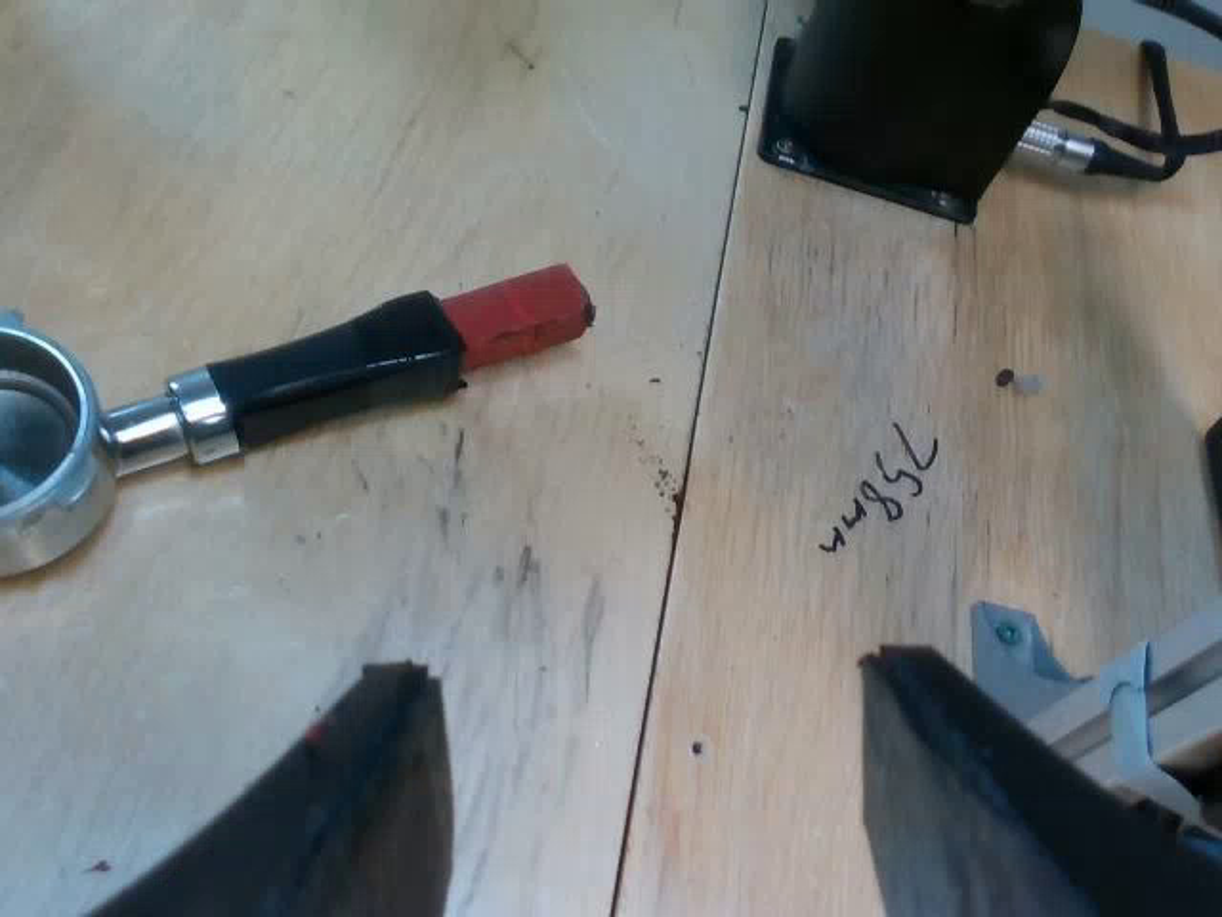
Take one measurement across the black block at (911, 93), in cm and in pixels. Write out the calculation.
True size: about 11.7 cm
Endpoints: (772, 70), (1038, 114)
Size in pixels = sqrt((1038 - 772)^2 + (114 - 70)^2) = 270 px
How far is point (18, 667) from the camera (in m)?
0.29
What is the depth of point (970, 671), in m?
0.37
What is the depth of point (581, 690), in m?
0.33
